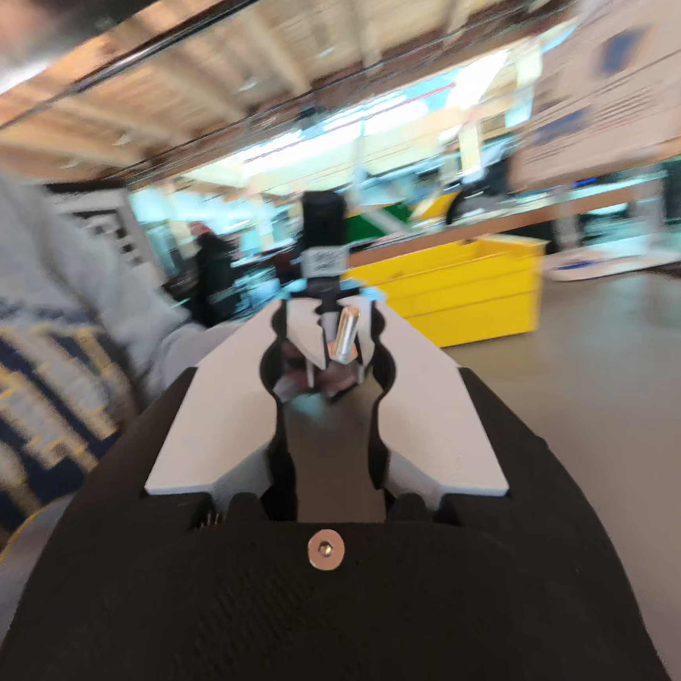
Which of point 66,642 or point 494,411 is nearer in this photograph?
point 66,642

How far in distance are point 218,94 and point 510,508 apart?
238.59 inches

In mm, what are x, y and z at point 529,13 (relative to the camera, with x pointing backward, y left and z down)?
(-4545, -2744, -4765)

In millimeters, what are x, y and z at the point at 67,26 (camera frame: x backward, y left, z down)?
(-1918, 1767, -2031)

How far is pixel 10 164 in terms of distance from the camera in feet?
13.959

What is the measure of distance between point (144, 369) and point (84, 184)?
712mm

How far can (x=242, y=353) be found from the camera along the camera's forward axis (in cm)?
9.9

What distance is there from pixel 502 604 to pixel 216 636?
0.039 metres

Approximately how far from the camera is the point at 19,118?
3366mm

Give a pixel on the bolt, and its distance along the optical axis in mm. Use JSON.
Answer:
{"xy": [345, 338], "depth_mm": 170}

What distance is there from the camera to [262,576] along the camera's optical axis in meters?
0.048

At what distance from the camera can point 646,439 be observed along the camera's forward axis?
0.696ft

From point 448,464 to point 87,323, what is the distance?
0.342 metres

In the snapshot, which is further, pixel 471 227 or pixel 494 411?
pixel 471 227

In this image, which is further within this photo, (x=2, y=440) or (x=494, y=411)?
(x=2, y=440)

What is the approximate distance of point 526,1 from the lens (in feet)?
14.335

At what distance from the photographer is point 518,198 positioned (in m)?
1.049

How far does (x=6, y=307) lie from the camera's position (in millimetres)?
231
